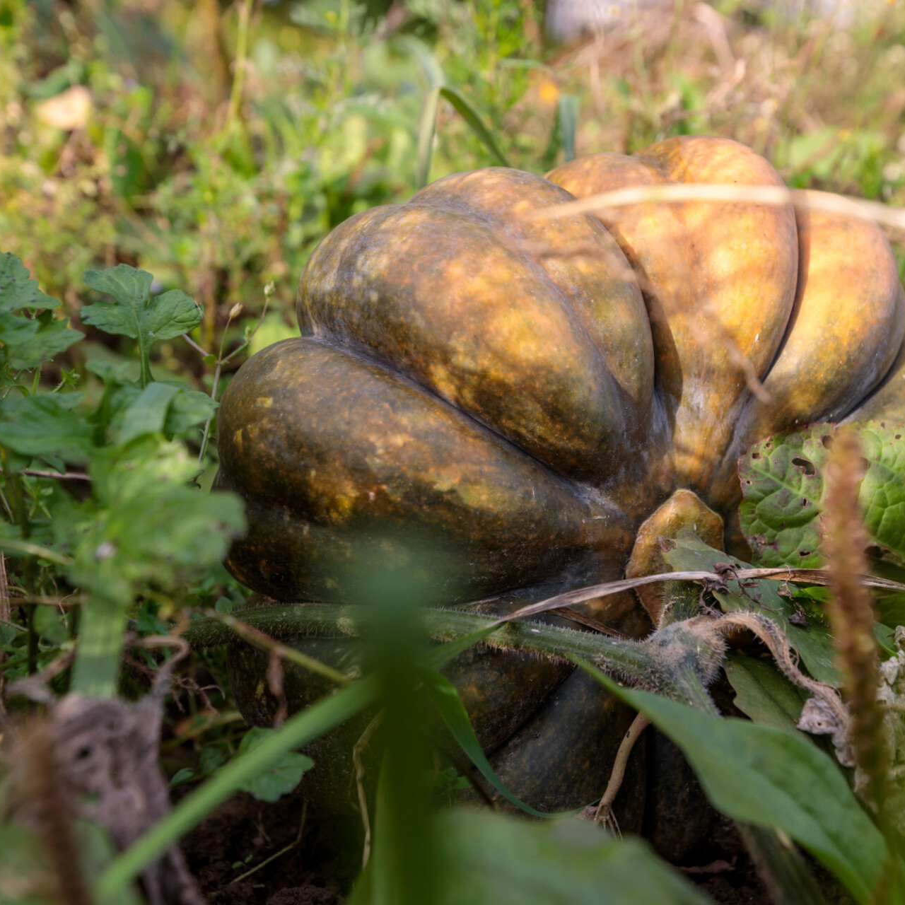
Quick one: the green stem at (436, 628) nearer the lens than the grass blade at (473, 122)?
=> Yes.
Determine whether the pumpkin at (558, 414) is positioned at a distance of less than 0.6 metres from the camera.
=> Yes.
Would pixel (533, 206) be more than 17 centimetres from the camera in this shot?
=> Yes.
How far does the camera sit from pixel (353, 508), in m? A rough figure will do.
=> Roughly 0.36 metres.
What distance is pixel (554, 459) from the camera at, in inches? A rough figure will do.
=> Roughly 15 inches.
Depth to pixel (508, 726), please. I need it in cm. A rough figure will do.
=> Roughly 37 centimetres.
